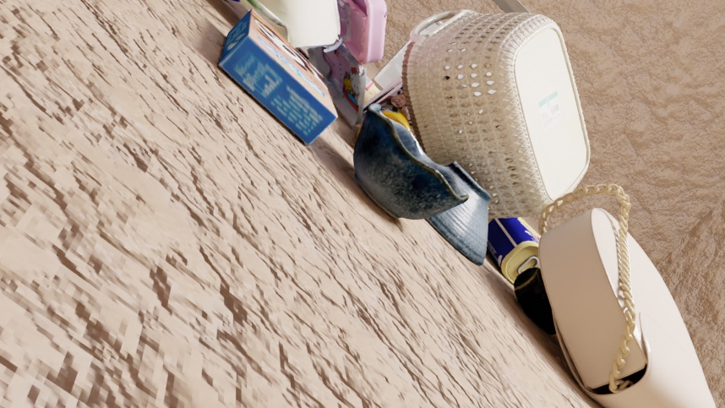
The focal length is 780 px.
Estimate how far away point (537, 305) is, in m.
0.766
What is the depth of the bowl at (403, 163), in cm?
61.3
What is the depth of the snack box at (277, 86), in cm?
61.1
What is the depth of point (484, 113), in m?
0.808
